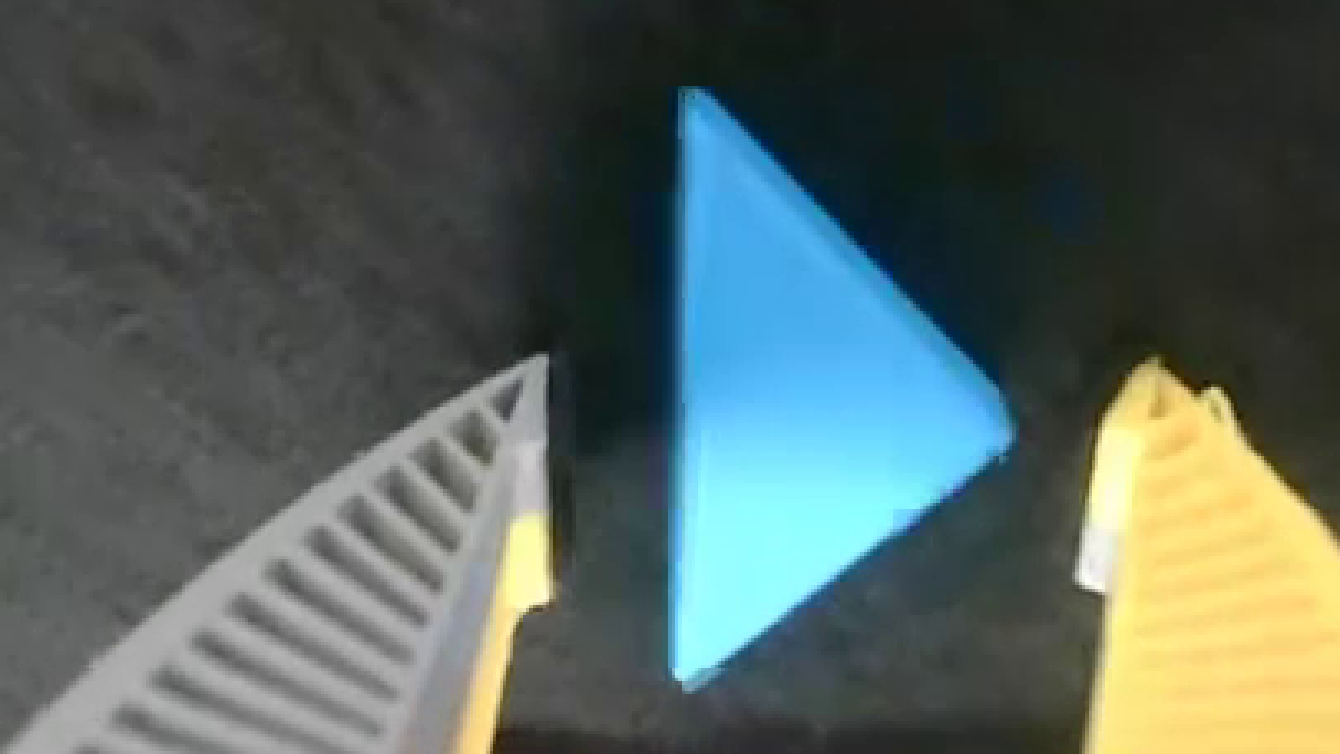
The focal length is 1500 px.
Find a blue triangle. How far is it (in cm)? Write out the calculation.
Pixel: (832, 421)
Opposite edges: (677, 386), (1001, 393)
Size in the image = √((1001 - 677)² + (393 - 386)²) = 324 px
Actual size ≈ 2.4 cm
Depth = focal length × actual size / size in the image = 1500 × 2.4 / 324 = 11.1 cm
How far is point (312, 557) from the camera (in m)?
0.102
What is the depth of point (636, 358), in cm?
11.6
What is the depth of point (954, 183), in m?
0.109
